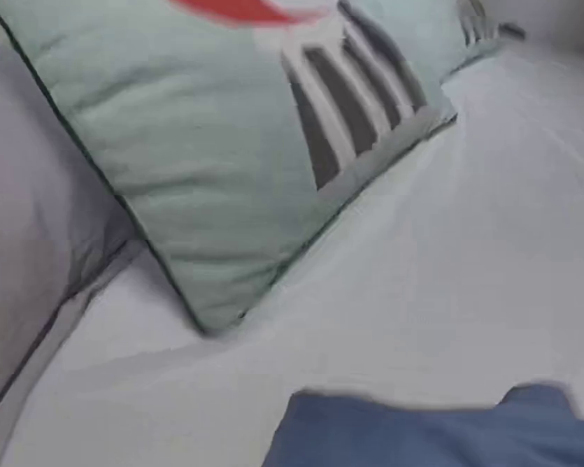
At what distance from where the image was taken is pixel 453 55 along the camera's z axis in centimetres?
62.3

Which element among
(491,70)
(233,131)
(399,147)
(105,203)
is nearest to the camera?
(233,131)

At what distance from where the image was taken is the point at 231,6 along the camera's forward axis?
0.29 meters

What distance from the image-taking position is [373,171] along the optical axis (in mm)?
360

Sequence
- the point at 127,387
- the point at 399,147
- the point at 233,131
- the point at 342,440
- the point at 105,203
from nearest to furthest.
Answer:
1. the point at 342,440
2. the point at 127,387
3. the point at 233,131
4. the point at 105,203
5. the point at 399,147

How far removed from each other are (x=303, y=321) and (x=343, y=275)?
50 mm

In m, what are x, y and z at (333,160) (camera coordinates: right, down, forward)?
(0.031, -0.058, 0.314)

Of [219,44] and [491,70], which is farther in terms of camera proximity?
[491,70]

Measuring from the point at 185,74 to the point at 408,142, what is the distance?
0.23 metres

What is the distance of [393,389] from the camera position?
216mm

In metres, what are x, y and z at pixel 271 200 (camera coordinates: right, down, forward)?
(-0.015, -0.023, 0.288)

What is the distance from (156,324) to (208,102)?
159 mm

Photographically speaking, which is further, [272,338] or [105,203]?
[105,203]

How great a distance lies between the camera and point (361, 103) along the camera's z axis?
335mm

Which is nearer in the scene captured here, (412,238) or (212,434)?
(212,434)

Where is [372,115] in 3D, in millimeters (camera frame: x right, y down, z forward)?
(65, -106, 341)

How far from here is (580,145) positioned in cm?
42.8

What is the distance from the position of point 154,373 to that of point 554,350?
0.27 metres

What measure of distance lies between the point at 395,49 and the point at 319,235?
0.21 meters

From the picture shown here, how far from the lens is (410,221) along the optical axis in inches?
12.99

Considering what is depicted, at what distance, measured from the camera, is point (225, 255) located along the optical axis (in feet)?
0.91

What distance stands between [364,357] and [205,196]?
0.495 feet

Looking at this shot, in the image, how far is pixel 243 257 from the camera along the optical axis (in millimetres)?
281
